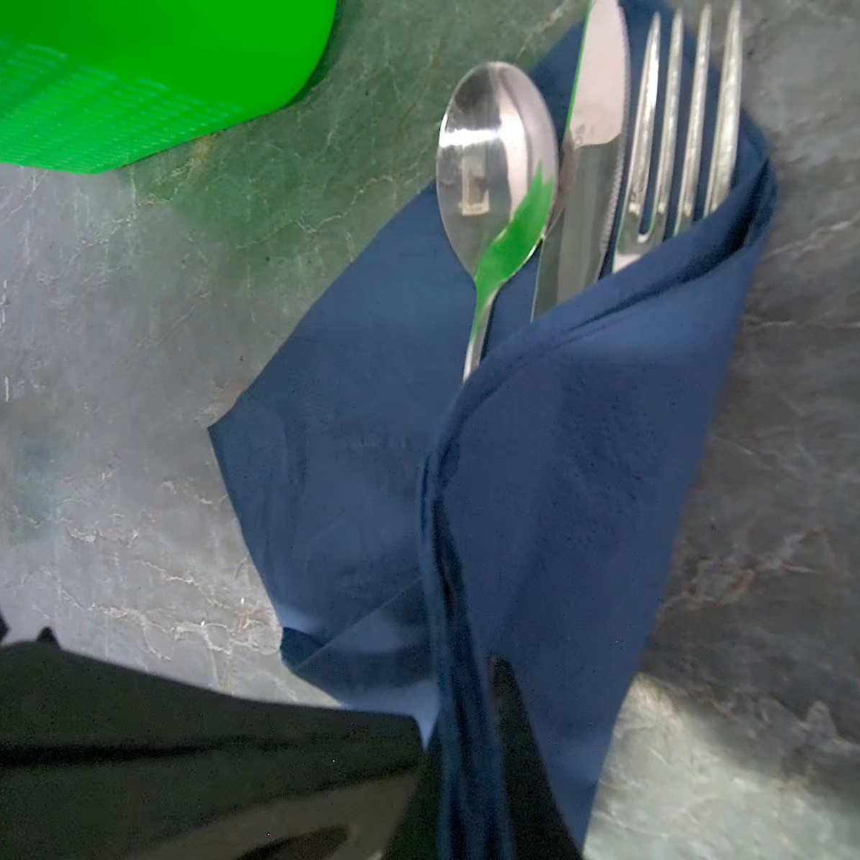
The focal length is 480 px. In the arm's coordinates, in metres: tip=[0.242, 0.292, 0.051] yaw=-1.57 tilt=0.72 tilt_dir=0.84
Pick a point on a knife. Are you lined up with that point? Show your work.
Knife: pixel (598, 120)
Where the gripper would land if it went straight down: (553, 619)
Error right in the image ≈ 0.013 m
Error up in the image ≈ 0.115 m
Image right, in the arm's axes = (cos(yaw), sin(yaw)) = (cos(-1.57), sin(-1.57)) = (0.001, -1.000)
Image up, in the arm's axes = (-sin(yaw), cos(yaw)) = (1.000, 0.001)
Move = error right * image right + error up * image up = 0.013 * (0.001, -1.000) + 0.115 * (1.000, 0.001) = (0.115, -0.013) m
Goal = tip + move = (0.242, 0.292) + (0.115, -0.013) = (0.357, 0.279) m
Length of the move = sqrt(0.115^2 + (-0.013)^2) = 0.116 m
Lined up (within 0.02 m)? 0.116 >= 0.02, so no
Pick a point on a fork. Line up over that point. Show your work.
Fork: pixel (727, 130)
Where the gripper would land if it went straight down: (553, 619)
Error right in the image ≈ 0.040 m
Error up in the image ≈ 0.107 m
Image right, in the arm's axes = (cos(yaw), sin(yaw)) = (cos(-1.57), sin(-1.57)) = (0.001, -1.000)
Image up, in the arm's axes = (-sin(yaw), cos(yaw)) = (1.000, 0.001)
Move = error right * image right + error up * image up = 0.040 * (0.001, -1.000) + 0.107 * (1.000, 0.001) = (0.107, -0.040) m
Goal = tip + move = (0.242, 0.292) + (0.107, -0.040) = (0.349, 0.252) m
Length of the move = sqrt(0.107^2 + (-0.040)^2) = 0.114 m
Lined up already (within 0.02 m)? 0.114 >= 0.02, so no
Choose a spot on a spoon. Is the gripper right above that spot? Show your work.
Spoon: pixel (497, 141)
Where the gripper would land if it went straight down: (553, 619)
Error right in the image ≈ -0.006 m
Error up in the image ≈ 0.111 m
Image right, in the arm's axes = (cos(yaw), sin(yaw)) = (cos(-1.57), sin(-1.57)) = (0.001, -1.000)
Image up, in the arm's axes = (-sin(yaw), cos(yaw)) = (1.000, 0.001)
Move = error right * image right + error up * image up = -0.006 * (0.001, -1.000) + 0.111 * (1.000, 0.001) = (0.111, 0.006) m
Goal = tip + move = (0.242, 0.292) + (0.111, 0.006) = (0.353, 0.298) m
Length of the move = sqrt(0.111^2 + 0.006^2) = 0.111 m
Lined up (within 0.02 m)? 0.111 >= 0.02, so no
